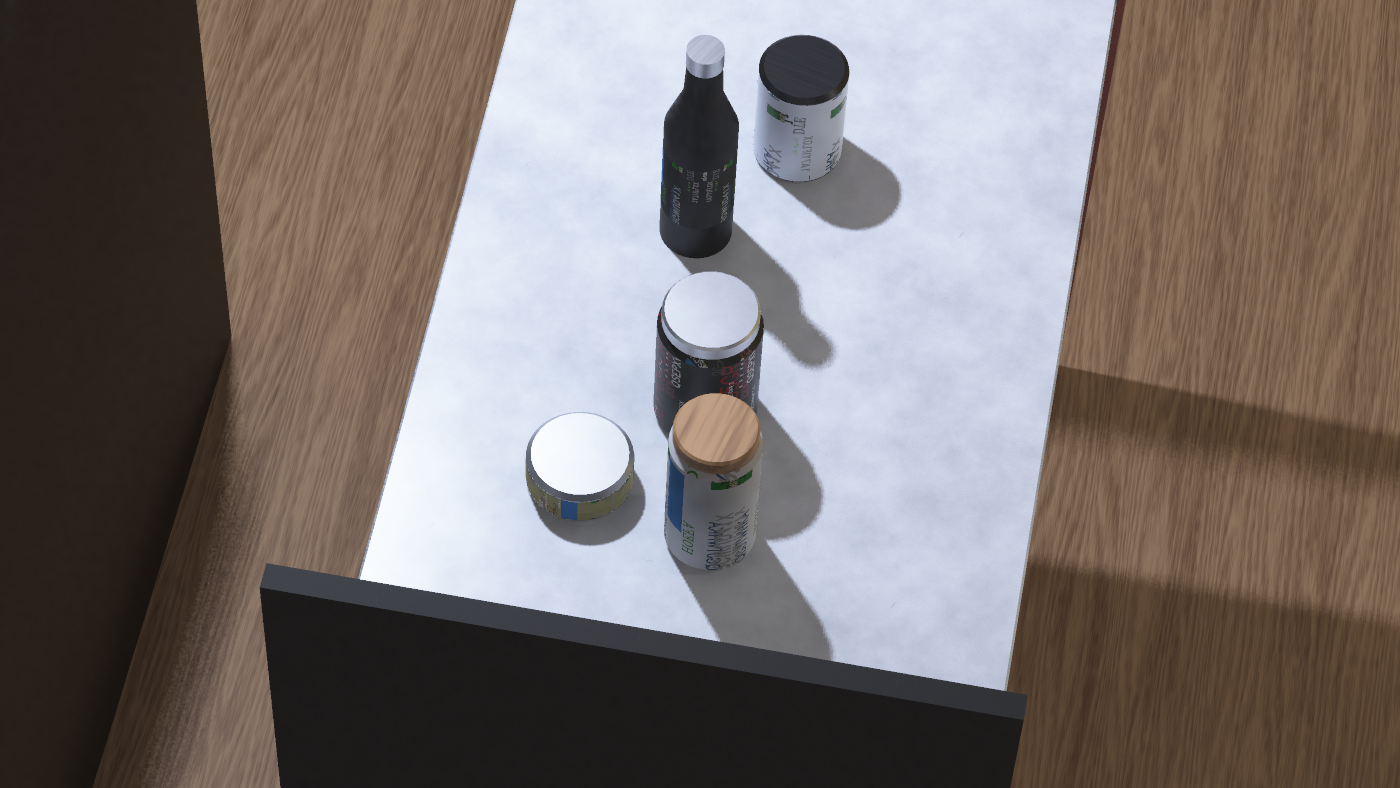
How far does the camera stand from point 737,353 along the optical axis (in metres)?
3.106

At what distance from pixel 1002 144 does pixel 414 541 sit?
626 millimetres

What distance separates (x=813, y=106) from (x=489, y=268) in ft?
0.969

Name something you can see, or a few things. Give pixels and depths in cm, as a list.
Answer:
- can (579, 466): 314.6 cm

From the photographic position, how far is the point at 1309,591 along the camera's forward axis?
4.036m

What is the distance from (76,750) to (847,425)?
3.074ft

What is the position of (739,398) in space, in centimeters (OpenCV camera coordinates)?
(3.1, 0.4, 315.4)

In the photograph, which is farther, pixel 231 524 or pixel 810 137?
pixel 231 524

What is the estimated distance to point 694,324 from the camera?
3105 millimetres

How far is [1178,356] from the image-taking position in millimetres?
4196

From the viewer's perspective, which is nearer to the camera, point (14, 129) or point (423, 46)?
point (14, 129)

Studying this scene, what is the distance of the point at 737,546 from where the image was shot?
3114mm

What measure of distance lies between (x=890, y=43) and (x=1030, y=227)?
224 millimetres

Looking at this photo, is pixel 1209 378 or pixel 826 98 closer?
pixel 826 98

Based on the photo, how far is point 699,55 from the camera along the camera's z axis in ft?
10.280

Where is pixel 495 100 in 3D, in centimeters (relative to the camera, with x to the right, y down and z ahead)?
(-17.2, -24.7, 339.7)

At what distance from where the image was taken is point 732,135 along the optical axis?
3.202 metres

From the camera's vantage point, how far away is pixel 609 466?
123.90 inches
